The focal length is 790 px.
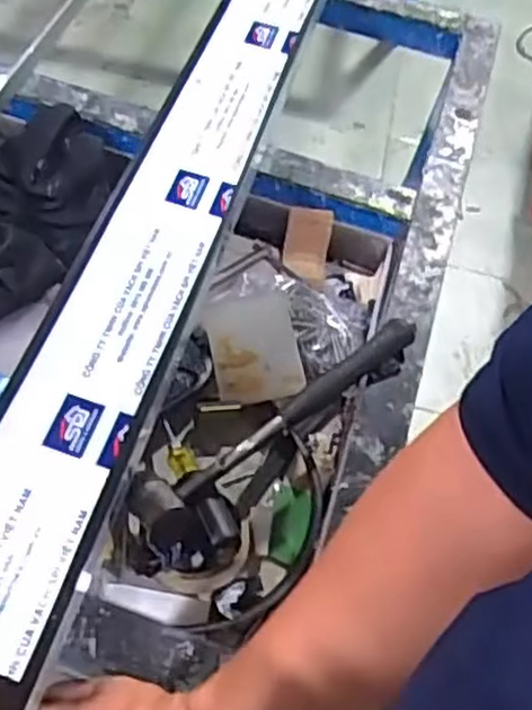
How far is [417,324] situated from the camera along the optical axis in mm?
687

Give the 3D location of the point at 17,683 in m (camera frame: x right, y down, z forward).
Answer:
(-0.143, 0.188, 0.455)

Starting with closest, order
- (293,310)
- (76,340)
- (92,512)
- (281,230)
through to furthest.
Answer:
(92,512), (76,340), (293,310), (281,230)

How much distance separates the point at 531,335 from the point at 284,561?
34.8 centimetres

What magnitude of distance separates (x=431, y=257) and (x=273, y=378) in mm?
191

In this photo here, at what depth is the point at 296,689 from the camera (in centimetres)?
42.8

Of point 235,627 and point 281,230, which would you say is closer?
point 235,627

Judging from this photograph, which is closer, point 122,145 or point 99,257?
point 99,257

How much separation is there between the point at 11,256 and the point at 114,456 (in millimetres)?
291

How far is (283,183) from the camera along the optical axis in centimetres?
79.6

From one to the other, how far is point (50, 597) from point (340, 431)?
34.0 cm

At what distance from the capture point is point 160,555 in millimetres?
609

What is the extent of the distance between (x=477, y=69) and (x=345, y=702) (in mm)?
751

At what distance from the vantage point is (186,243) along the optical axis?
0.655 m

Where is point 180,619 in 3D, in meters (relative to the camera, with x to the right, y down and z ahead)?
(-0.068, 0.205, 0.629)

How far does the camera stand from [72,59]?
2045mm

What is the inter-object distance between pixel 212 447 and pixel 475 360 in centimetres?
114.5

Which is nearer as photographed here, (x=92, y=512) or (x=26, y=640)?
(x=26, y=640)

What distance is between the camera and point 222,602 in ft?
2.061

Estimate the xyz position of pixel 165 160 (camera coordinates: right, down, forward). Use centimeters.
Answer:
(-9.1, -17.4, 69.3)

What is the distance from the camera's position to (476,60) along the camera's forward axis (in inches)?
37.28

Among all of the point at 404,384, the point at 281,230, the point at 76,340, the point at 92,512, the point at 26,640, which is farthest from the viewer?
the point at 281,230

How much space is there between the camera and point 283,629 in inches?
17.13
